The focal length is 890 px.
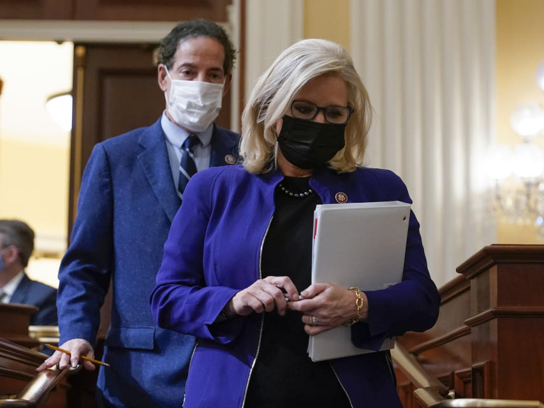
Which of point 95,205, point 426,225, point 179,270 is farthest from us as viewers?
point 426,225

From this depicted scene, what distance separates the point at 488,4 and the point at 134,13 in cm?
217

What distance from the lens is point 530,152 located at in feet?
18.1

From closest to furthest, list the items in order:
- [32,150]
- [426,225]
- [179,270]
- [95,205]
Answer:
1. [179,270]
2. [95,205]
3. [426,225]
4. [32,150]

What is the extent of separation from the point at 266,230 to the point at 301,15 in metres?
3.69

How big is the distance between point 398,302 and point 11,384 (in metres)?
1.72

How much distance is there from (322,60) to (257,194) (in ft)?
1.10

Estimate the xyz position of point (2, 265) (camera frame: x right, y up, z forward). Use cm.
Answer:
(-169, -39, 558)

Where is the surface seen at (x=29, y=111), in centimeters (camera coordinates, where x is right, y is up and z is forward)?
(-271, 104, 995)

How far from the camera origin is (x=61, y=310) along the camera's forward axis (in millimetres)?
2573

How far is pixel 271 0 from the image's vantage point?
17.7ft

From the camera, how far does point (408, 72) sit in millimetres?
5433

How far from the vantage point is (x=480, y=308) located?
7.95 feet

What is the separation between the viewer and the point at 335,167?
2.10 m

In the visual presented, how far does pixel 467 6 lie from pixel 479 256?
349cm

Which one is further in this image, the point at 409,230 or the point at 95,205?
the point at 95,205

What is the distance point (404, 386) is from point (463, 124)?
6.81 feet

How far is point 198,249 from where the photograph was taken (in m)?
2.03

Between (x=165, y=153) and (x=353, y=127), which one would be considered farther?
(x=165, y=153)

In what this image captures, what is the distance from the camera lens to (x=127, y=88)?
5497mm

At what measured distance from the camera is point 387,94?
540cm

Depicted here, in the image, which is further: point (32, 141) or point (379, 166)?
point (32, 141)

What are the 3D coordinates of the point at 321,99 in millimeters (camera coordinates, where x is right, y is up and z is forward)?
(111, 237, 2022)
